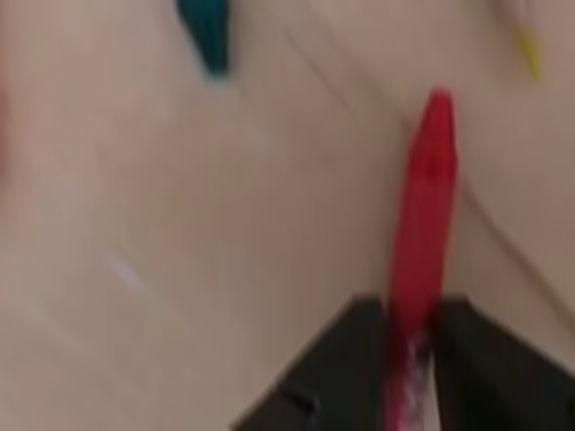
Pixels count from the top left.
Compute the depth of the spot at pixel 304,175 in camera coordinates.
110 millimetres.
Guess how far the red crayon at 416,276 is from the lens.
105 millimetres.
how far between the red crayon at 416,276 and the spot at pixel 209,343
36 millimetres.
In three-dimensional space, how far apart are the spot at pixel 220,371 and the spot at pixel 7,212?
43 millimetres.
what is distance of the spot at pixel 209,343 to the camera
116 millimetres.
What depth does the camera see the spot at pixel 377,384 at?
78 millimetres.
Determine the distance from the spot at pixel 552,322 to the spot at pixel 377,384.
45 millimetres.
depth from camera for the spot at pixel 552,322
109 millimetres.
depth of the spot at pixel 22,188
115 millimetres.
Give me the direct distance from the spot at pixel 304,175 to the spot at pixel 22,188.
45 millimetres.
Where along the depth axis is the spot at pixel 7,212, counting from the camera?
116 millimetres.
